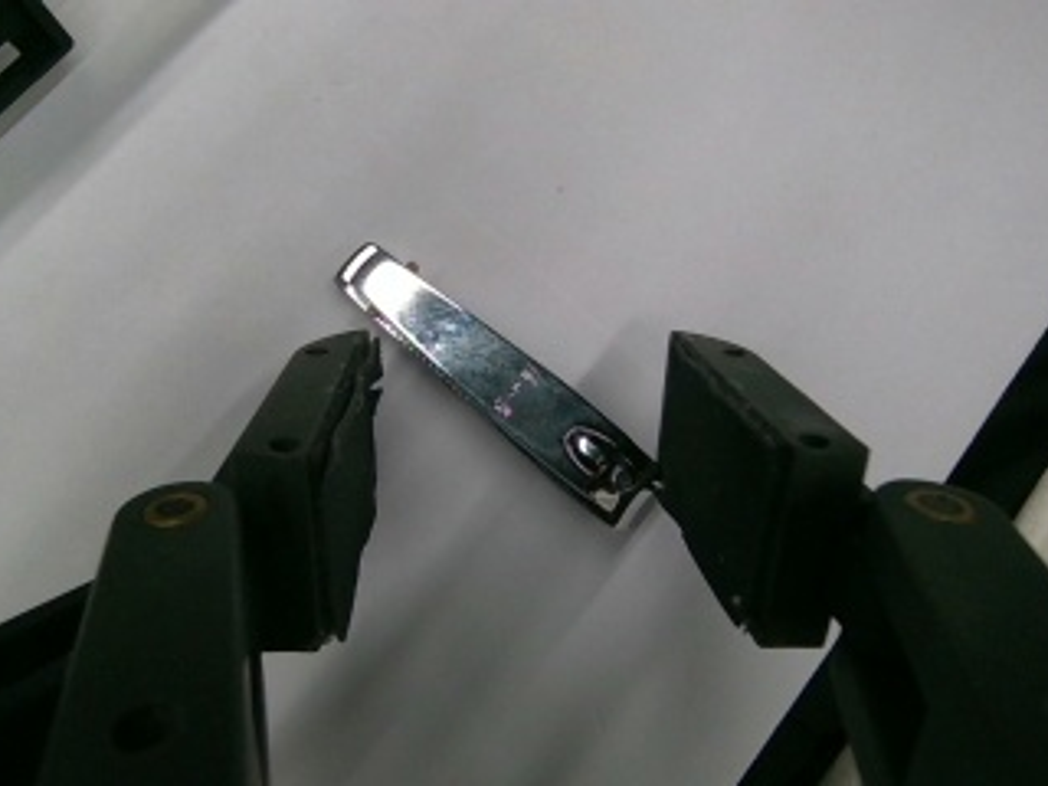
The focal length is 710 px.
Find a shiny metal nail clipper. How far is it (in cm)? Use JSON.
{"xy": [486, 378], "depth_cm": 10.5}
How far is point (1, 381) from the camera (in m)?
0.105
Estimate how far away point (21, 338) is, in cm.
10.6
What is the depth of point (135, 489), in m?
0.104
